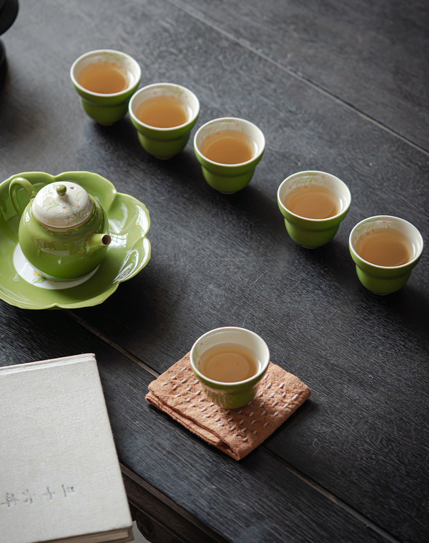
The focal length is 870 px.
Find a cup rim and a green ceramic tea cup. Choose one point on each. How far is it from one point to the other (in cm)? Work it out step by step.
Cup rim: pixel (234, 382), depth ~ 70.1 cm
Green ceramic tea cup: pixel (230, 388), depth ~ 68.2 cm
Gap in the image plane ~ 0.4 cm
Depth gap = 70.1 - 68.2 = 1.9 cm
Distance = sqrt(gap in the image plane**2 + depth gap**2) = sqrt(0.4**2 + 1.9**2) = 1.9 cm
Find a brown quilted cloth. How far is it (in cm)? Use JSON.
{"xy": [226, 421], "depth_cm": 71.4}
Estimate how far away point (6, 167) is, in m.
0.88
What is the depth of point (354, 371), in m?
0.75
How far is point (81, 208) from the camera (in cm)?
74.1
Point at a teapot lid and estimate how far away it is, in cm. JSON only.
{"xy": [62, 204], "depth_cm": 73.6}
